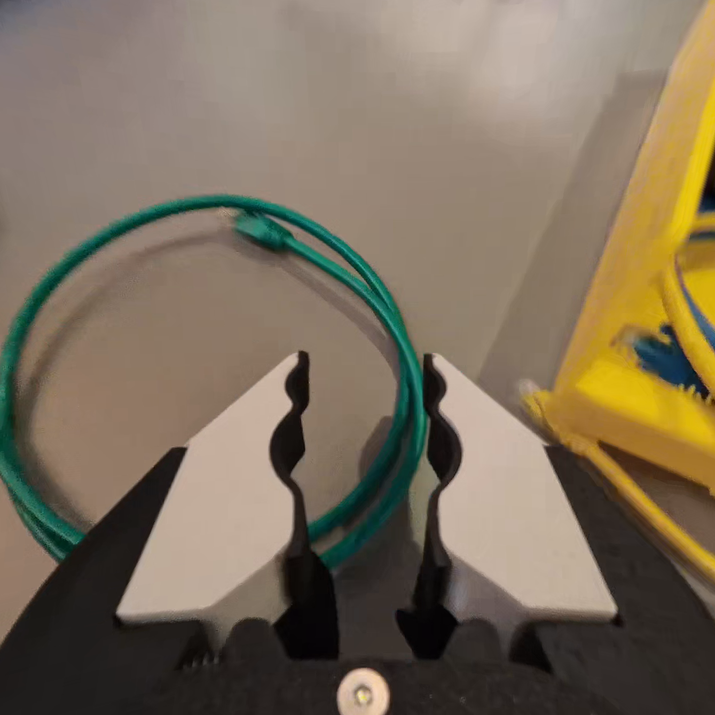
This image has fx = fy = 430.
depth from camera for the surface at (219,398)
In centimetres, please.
18.9 cm
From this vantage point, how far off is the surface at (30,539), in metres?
0.161 m
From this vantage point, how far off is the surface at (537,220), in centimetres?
23.6 cm
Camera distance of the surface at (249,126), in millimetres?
272 mm
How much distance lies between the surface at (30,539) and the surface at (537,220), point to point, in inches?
10.8 in
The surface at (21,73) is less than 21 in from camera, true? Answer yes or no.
Yes
